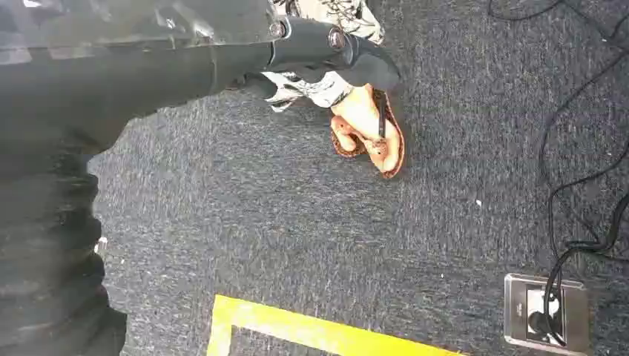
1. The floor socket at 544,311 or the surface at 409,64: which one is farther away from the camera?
The surface at 409,64.
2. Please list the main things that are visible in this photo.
Black robot parts, a sandalled foot, patterned fabric, black cables, a metal-framed floor fitting, yellow tape
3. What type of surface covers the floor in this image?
Dark grey carpet
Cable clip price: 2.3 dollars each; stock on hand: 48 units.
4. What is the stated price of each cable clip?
Each cable clip is priced at 2.3 dollars.
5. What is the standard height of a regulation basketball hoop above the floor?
10 feet (about 3.05 metres)
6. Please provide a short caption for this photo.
Robot's view of an office floor and a sandalled foot
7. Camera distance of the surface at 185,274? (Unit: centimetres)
83.9 centimetres.
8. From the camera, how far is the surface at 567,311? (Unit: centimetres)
51.6 centimetres.
